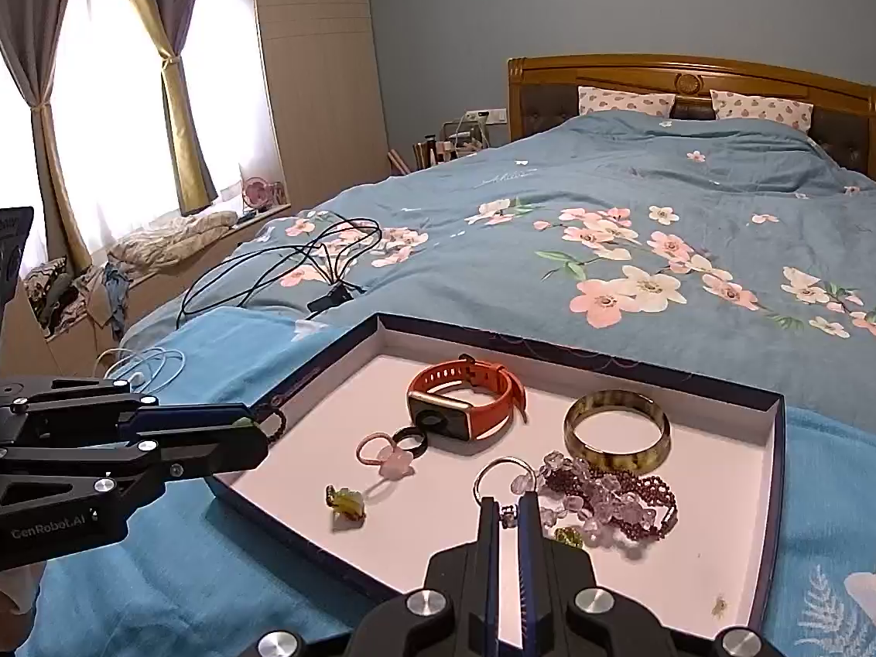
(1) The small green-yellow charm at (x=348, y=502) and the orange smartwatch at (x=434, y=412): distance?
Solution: 75 mm.
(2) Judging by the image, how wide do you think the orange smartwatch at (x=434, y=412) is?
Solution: 69 mm.
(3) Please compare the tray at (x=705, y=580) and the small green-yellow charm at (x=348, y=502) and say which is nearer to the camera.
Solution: The tray.
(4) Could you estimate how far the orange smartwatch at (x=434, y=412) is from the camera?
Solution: 277 mm.
